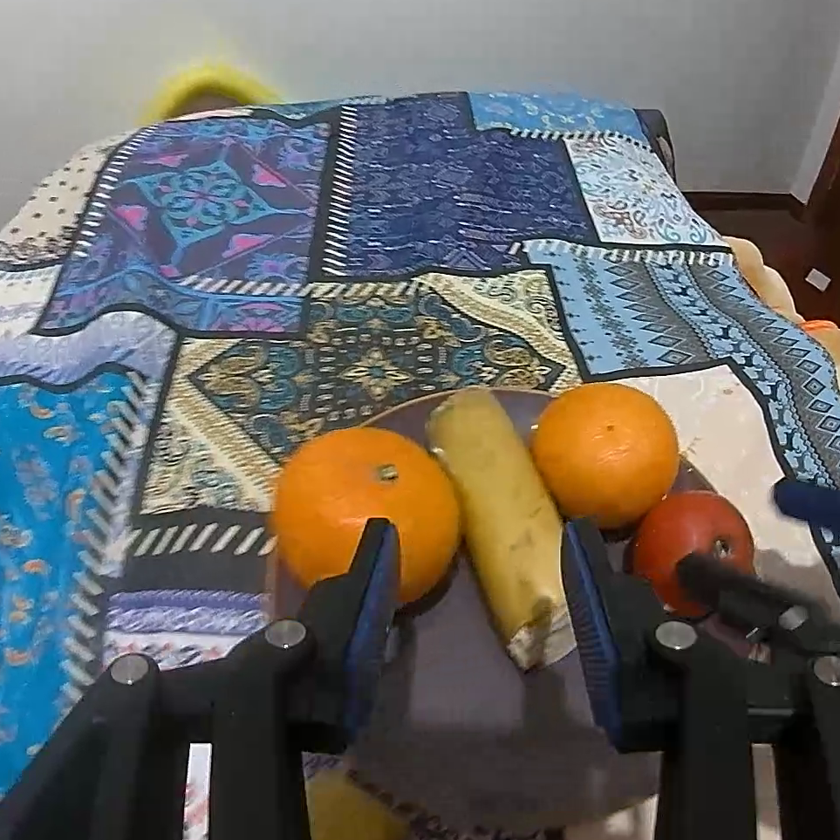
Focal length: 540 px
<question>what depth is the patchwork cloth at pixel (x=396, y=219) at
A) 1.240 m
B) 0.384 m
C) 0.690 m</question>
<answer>B)</answer>
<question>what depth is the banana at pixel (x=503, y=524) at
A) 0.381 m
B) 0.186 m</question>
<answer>B)</answer>
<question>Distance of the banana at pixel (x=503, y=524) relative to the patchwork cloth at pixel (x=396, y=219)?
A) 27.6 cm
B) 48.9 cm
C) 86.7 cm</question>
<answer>A)</answer>
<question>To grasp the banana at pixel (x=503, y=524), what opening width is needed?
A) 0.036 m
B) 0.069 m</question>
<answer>A)</answer>
